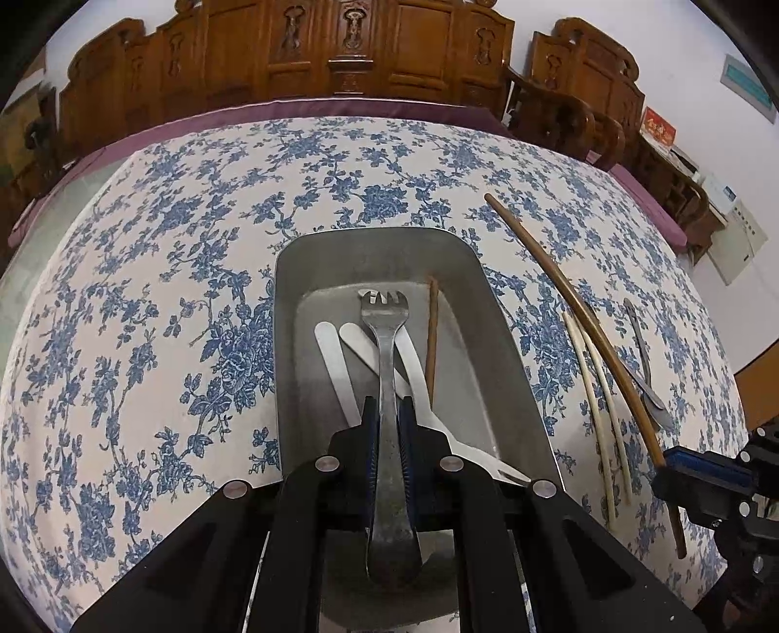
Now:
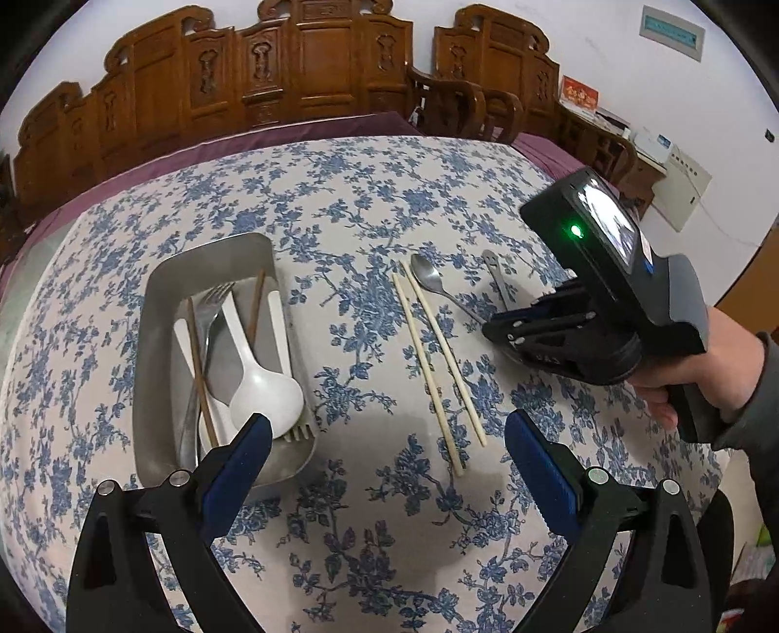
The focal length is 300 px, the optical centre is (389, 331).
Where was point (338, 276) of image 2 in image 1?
[513, 304]
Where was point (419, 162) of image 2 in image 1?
[547, 177]
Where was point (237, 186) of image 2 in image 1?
[354, 153]
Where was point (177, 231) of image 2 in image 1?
[280, 191]
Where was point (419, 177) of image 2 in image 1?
[554, 196]
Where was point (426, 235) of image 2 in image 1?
[579, 271]
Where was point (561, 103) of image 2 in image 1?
[641, 134]
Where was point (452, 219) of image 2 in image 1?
[595, 256]
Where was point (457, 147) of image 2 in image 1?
[572, 167]
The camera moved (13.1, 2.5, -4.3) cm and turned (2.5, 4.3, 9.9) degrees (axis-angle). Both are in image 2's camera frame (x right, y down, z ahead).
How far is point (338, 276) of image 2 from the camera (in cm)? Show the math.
In image 1: (513, 304)
Lens distortion: too large to triangulate
Estimated depth ~ 28.7 cm
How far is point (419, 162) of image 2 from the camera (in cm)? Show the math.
In image 1: (547, 177)
Lens distortion: too large to triangulate
Estimated depth ~ 46.8 cm
